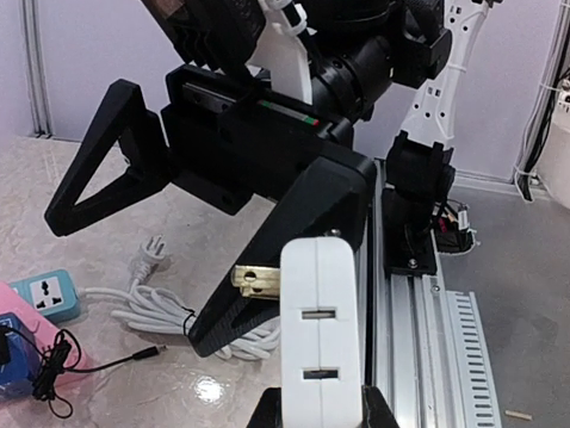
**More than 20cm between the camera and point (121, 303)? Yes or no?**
Yes

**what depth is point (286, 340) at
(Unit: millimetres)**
84

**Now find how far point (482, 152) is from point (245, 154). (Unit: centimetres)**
67.9

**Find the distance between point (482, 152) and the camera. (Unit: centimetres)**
73.1

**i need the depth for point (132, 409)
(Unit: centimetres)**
34.6

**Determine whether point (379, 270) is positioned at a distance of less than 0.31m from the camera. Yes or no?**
No

